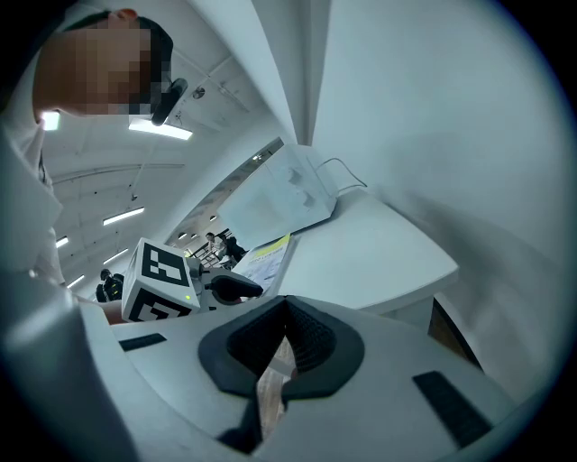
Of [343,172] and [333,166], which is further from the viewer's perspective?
[333,166]

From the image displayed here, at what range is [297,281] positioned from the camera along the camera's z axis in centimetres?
25.1

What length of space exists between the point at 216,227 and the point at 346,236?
21.132 feet

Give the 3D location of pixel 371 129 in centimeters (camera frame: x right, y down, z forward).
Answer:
(37.6, -42.6, 44.4)

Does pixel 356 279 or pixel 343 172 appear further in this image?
pixel 343 172

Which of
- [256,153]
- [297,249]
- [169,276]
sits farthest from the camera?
[256,153]

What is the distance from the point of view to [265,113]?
255.2 cm

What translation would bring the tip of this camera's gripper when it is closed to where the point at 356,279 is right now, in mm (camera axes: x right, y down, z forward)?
(111, 18, 68)

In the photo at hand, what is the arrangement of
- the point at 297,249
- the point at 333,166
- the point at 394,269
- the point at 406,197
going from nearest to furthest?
the point at 394,269 < the point at 297,249 < the point at 406,197 < the point at 333,166

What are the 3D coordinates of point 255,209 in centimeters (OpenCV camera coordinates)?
(-10.2, -7.1, 48.5)

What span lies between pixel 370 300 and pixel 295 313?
11.1 cm

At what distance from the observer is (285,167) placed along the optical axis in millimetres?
362

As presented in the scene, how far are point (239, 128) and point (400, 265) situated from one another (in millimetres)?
3779

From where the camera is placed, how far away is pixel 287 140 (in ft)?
8.947

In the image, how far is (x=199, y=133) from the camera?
100.00 inches

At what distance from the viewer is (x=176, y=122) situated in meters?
1.686

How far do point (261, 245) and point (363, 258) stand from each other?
1.502 ft

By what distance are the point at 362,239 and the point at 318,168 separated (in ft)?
1.061

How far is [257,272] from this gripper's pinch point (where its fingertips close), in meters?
0.279

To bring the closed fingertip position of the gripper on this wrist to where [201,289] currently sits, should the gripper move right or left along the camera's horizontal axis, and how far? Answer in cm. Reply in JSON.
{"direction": "left", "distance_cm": 10.4}

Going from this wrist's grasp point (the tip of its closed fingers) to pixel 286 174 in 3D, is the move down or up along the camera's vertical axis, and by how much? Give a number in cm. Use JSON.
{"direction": "up", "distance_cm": 20.9}

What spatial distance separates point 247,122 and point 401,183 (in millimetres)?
3480

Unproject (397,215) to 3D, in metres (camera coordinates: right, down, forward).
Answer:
(0.236, -0.029, 0.235)

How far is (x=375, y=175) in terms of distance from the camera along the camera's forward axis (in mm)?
659

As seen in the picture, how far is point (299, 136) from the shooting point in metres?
1.625

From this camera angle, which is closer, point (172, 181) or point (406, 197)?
point (406, 197)

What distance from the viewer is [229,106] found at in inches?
88.14
